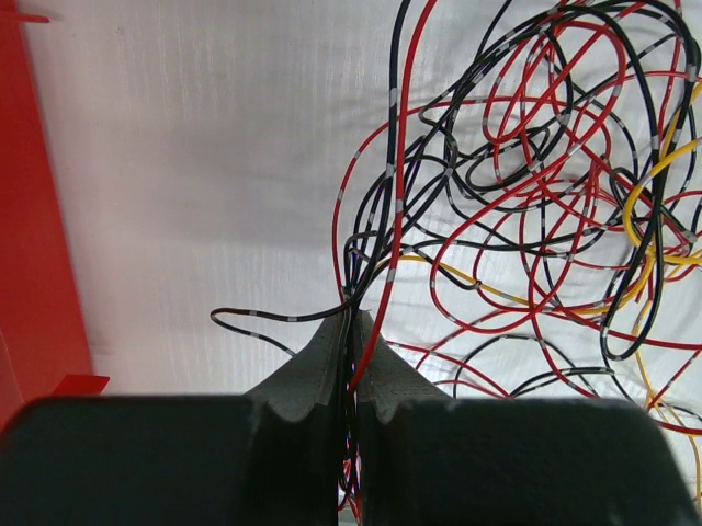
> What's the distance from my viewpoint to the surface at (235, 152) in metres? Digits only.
0.162
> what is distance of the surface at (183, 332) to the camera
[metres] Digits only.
0.202
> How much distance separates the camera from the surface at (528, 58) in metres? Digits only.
0.142
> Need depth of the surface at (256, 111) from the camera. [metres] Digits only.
0.155
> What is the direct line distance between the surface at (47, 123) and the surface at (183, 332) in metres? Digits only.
0.100
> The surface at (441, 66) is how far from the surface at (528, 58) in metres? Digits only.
0.030
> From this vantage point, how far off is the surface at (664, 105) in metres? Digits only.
0.143
